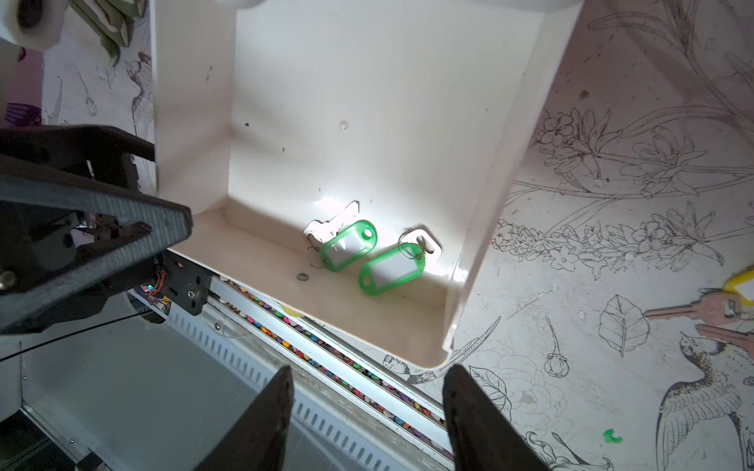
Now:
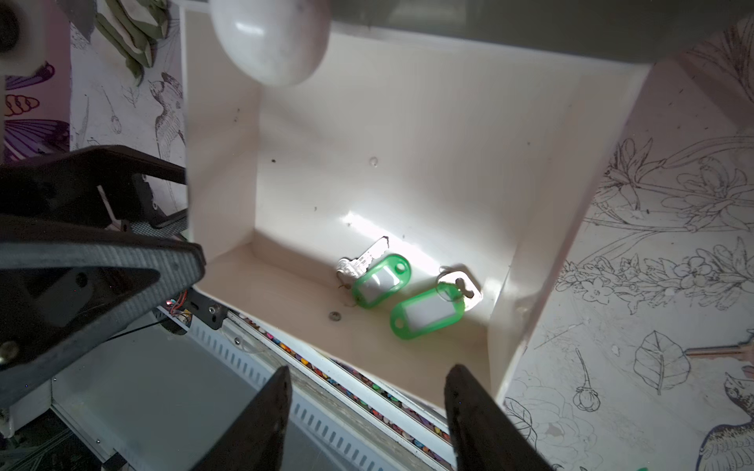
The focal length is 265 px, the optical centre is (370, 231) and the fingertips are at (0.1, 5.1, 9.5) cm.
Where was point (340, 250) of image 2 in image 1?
[311, 215]
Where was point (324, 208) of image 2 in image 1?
[295, 175]
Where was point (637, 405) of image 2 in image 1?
[603, 368]
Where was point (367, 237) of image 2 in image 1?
[337, 202]
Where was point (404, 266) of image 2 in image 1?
[371, 232]
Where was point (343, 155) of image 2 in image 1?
[313, 120]
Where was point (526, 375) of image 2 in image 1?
[500, 345]
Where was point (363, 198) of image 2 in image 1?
[333, 164]
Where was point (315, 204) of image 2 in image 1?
[287, 171]
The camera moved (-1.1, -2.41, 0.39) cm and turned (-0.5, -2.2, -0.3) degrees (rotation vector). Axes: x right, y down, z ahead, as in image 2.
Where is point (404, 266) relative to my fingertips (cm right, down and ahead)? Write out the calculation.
In image 1: (371, 232)
Lens distortion: small
With the camera's turn undone = (371, 232) rotated by (0.5, 2.2, 0.3) degrees = (381, 230)
Disparity in y = 230 − 266 = -36 px
Pixels from centre = 230 − 231 = -1 px
Depth = (focal length × move down − pixels from centre × move ahead) / disparity = (265 × (-2.41) − (-1) × 0.39) / (-36) = (-638.65 − (-0.39)) / (-36) = -638.26 / (-36) = 17.7 cm
Right of the camera ≈ 2.3 cm
Down from the camera ≈ 2.2 cm
Offset = (right, down, depth) − fingertips = (2.3, 2.2, 17.7) − (0.1, 5.1, 9.5) = (2.2, -2.9, 8.2) cm
Is that point where the fingertips would close? no
